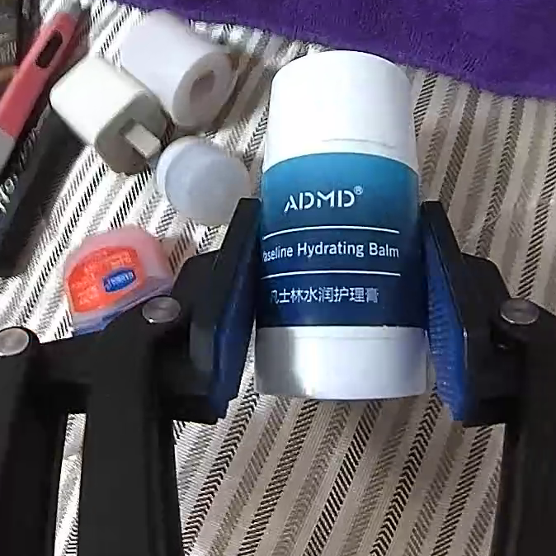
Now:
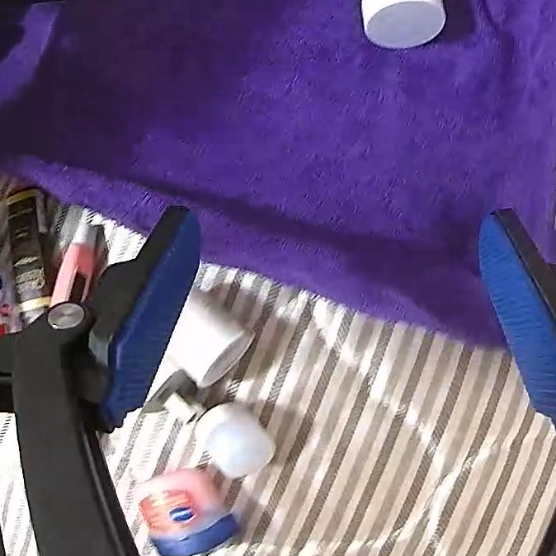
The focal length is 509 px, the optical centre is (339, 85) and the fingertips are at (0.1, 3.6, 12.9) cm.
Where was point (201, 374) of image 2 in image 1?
[173, 105]
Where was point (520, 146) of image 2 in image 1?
out of view
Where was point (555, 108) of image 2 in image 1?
out of view
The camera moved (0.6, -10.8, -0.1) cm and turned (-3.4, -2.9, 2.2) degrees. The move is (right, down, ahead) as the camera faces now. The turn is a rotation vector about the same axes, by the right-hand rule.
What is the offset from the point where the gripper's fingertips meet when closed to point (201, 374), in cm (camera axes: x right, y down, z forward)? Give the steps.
Match in image 1: (173, 105)
Lens distortion: too large to triangulate
Depth by eye: about 15.3 cm
Right of the camera: about -4.9 cm
Down from the camera: about 10.2 cm
Offset = (right, down, depth) - fingertips = (-4.9, 10.2, 15.3) - (0.1, 3.6, 12.9) = (-5.0, 6.6, 2.4) cm
Is that point where the fingertips would close? no
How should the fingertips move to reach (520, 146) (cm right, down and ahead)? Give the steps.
Match in image 1: out of view, so can't triangulate
Depth by eye: about 19.3 cm
Right of the camera: about 7.2 cm
Down from the camera: about 2.4 cm
Offset = (right, down, depth) - fingertips = (7.2, 2.4, 19.3) - (0.1, 3.6, 12.9) = (7.1, -1.2, 6.4) cm
Is that point where the fingertips would close? no
